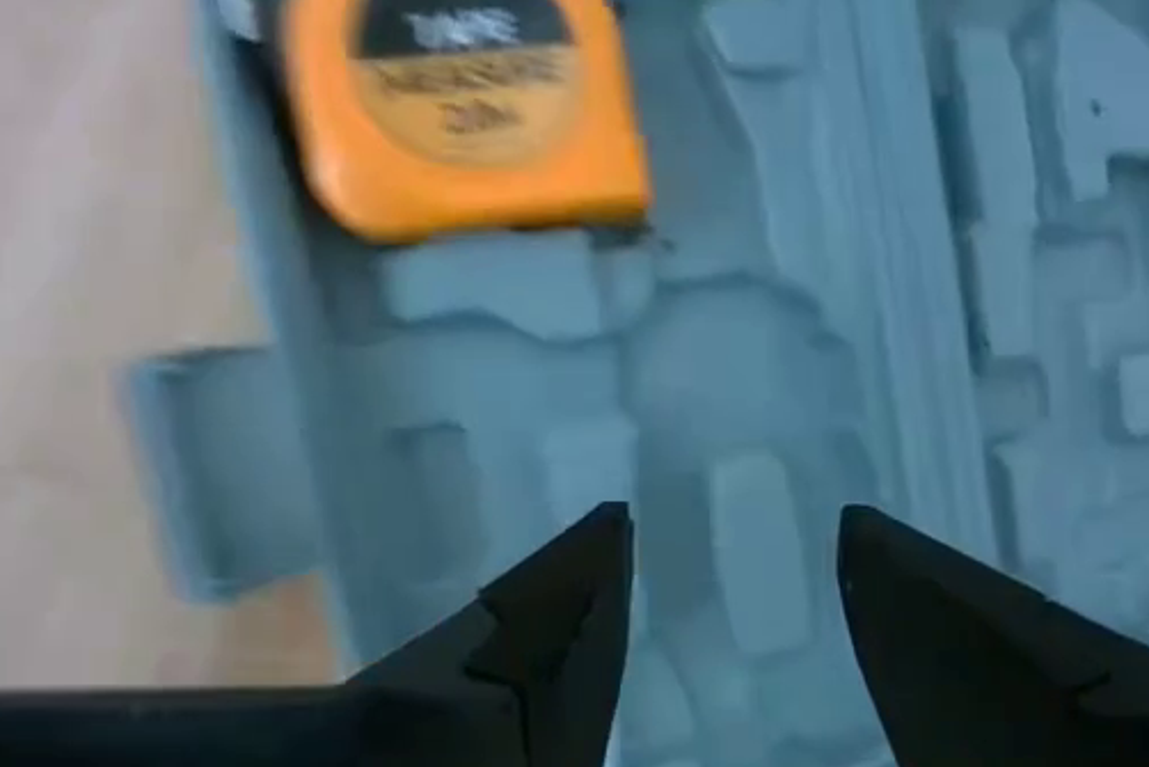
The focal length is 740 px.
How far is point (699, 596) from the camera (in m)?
0.166
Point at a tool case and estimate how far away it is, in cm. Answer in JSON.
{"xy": [946, 317], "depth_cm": 17.0}
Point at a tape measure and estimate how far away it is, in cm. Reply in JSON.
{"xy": [458, 83], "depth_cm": 13.1}
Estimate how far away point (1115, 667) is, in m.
0.061
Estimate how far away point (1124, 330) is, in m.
0.194
